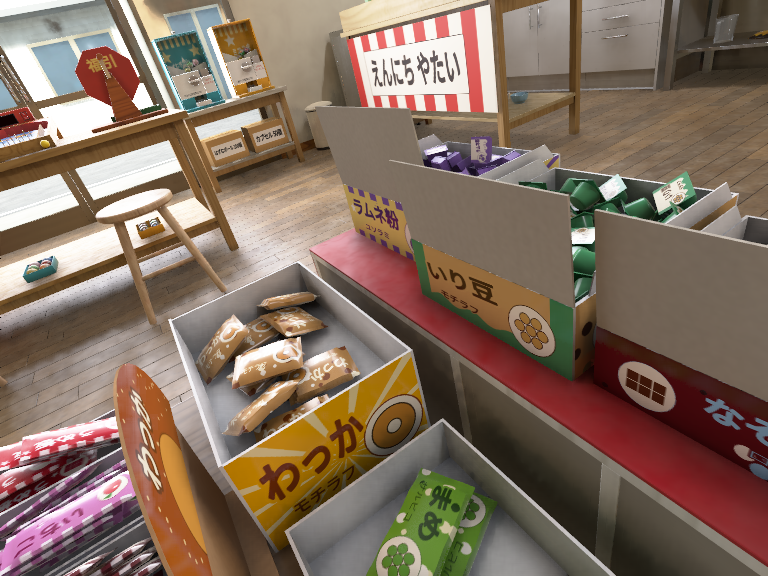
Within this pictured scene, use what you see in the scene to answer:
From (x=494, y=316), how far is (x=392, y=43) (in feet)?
9.407

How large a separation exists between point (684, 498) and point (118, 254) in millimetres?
2259

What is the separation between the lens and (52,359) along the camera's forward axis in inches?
66.72

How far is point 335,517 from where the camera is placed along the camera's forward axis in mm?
398

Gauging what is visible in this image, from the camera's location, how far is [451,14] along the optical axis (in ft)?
7.437

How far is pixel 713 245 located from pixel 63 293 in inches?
110.00

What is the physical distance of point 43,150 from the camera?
1717 millimetres

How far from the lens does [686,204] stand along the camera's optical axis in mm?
433

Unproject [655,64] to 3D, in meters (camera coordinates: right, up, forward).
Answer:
(1.951, 1.606, 3.052)

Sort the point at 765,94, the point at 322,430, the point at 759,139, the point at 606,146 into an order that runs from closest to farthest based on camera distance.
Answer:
the point at 322,430, the point at 759,139, the point at 606,146, the point at 765,94

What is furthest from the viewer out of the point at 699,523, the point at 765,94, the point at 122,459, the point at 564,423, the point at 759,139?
the point at 765,94

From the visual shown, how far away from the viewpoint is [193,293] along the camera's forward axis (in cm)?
192.5

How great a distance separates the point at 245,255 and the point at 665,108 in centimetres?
274.5

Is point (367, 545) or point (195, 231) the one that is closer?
point (367, 545)

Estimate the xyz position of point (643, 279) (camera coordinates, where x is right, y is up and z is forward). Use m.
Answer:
(0.165, 0.005, 0.270)

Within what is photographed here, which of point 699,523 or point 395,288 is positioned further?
point 395,288

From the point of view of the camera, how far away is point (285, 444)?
378 millimetres

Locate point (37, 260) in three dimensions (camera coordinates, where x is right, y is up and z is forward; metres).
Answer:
(-1.792, 0.142, 2.196)

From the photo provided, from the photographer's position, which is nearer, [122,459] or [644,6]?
[122,459]

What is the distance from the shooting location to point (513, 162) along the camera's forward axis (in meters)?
0.553

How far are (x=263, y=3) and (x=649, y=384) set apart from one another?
4109mm

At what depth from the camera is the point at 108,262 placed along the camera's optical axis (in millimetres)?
1973

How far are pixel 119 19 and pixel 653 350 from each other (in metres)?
3.940
